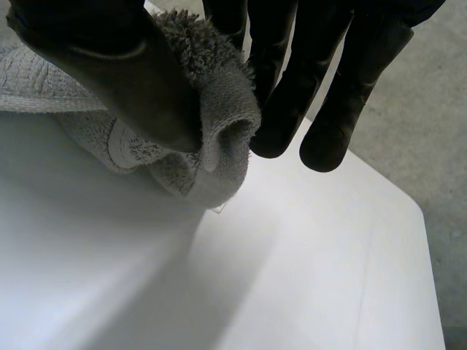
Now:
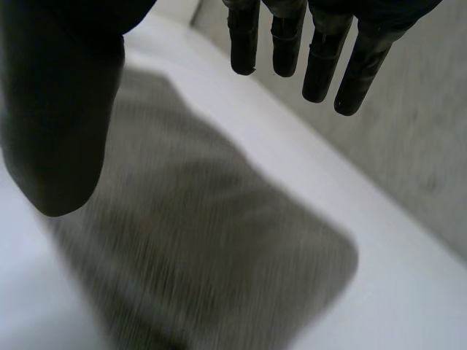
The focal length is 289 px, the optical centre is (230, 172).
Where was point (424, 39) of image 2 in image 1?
out of view
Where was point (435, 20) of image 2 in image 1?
out of view
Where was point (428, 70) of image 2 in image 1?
out of view
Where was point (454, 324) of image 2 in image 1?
[284, 154]
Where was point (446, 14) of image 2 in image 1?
out of view
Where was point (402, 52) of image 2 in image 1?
out of view
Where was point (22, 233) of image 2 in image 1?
out of view
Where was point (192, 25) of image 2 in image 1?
out of view
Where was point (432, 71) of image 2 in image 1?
out of view
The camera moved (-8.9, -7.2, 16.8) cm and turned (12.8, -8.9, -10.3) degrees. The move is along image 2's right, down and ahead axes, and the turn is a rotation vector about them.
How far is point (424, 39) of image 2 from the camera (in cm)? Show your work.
Same point in image 1: out of view, so can't triangulate
Estimated depth ≈ 53.4 cm
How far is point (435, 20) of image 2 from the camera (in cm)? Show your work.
Same point in image 1: out of view, so can't triangulate
Estimated depth ≈ 52.0 cm
